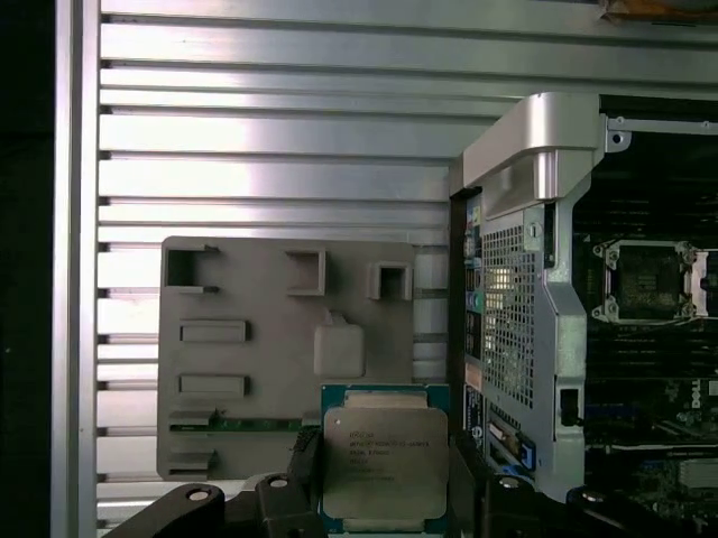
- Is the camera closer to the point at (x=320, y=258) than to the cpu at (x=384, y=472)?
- No.
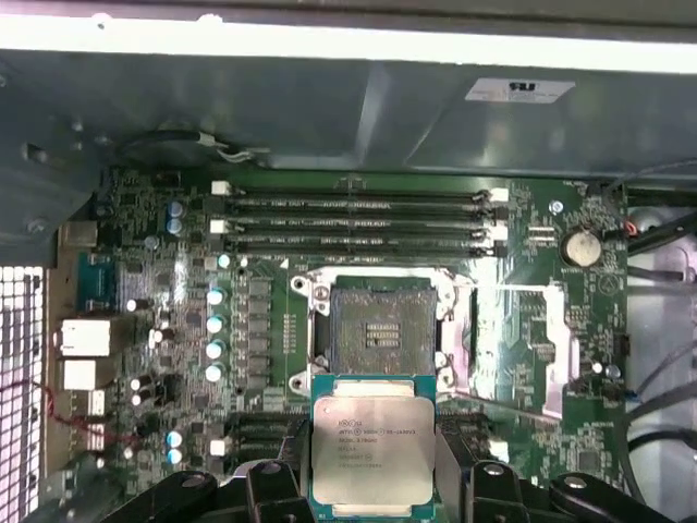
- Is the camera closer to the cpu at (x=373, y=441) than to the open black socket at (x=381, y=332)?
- Yes.
